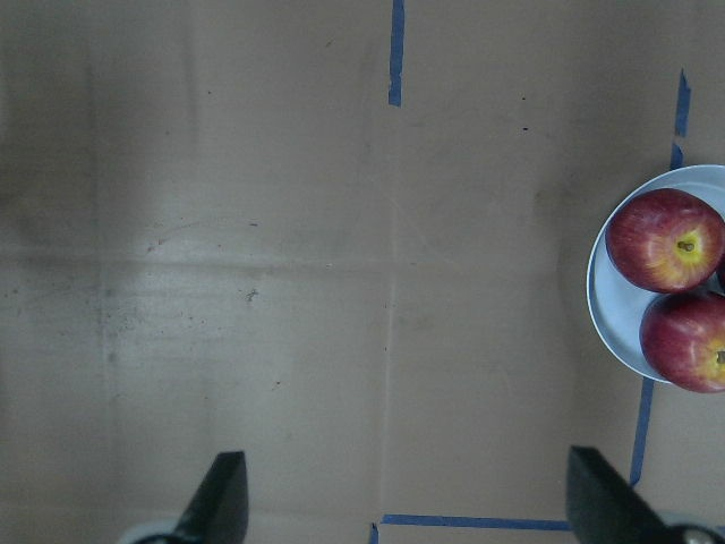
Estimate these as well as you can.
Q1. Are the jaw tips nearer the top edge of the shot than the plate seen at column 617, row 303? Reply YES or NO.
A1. NO

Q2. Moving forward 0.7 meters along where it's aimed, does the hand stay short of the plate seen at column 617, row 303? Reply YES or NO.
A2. NO

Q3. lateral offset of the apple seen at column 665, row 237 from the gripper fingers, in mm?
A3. Right: 203 millimeters

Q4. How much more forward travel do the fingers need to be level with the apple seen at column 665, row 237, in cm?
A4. 22.2 centimeters

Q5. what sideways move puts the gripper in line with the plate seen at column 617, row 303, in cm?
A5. Right: 20.5 centimeters

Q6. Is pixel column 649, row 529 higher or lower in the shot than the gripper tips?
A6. Lower

